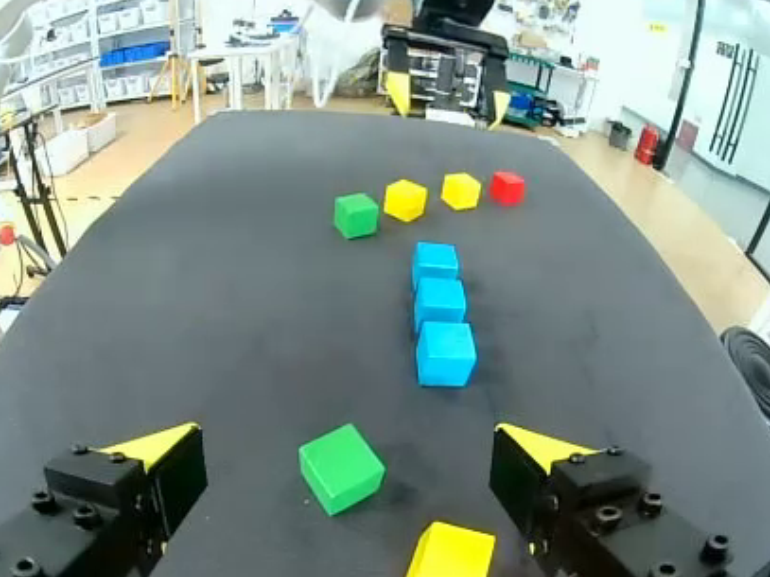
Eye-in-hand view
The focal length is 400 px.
Query: If this photo were rotated 180 degrees, which would then sit nearer the top edge, the yellow cube at (449, 570) or the red cube at (507, 186)?
[A] the red cube [B] the yellow cube
Result: B
Query: Would moving the red cube at (507, 186) leftward in the camera view bring it horizontally closer to the green cube at (339, 466)?
[A] yes [B] no
Result: A
Query: If the camera may only move in a straight line, which of the red cube at (507, 186) or the green cube at (339, 466) is the shorter trip to bump?
[A] the red cube [B] the green cube
Result: B
Query: If the green cube at (339, 466) is towed to the right on screen, is it being pulled toward the red cube at (507, 186)?
[A] yes [B] no
Result: A
Query: Is the claim 'the red cube at (507, 186) is nearer the camera than the yellow cube at (449, 570)' false?
[A] yes [B] no
Result: A
